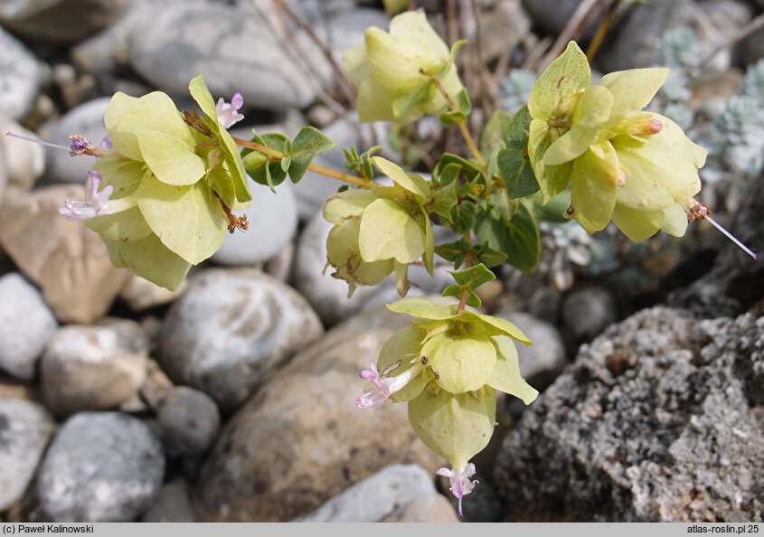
I need the width of the flower cluster at (449, 380). (in inches) Just the number.
Answer: 1.5
Measure the straight-line distance from the green leaf at (163, 139) to the thin brown stick at (311, 167). (in inches) Just the number.
Answer: 1.7
From end to end, how long is the green leaf at (163, 139)? (in inches) Just the number.
Answer: 0.9
